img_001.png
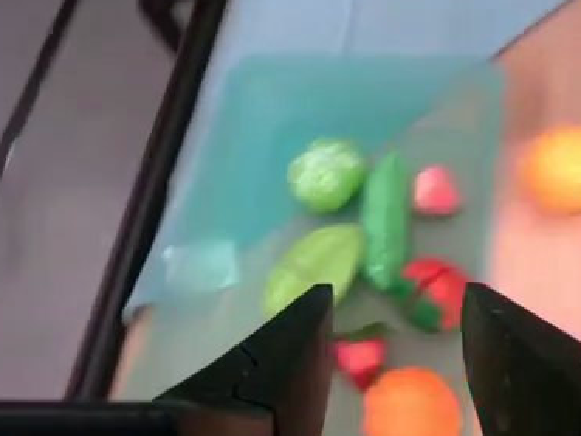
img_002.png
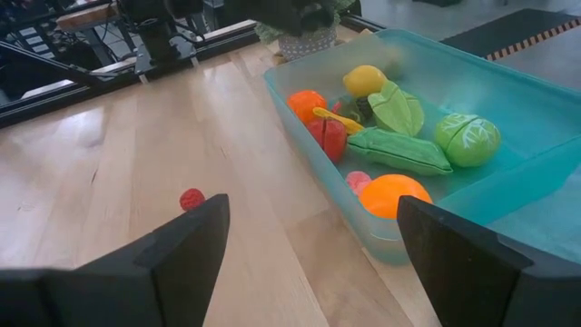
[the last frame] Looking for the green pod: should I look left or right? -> Right
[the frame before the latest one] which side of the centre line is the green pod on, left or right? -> Right
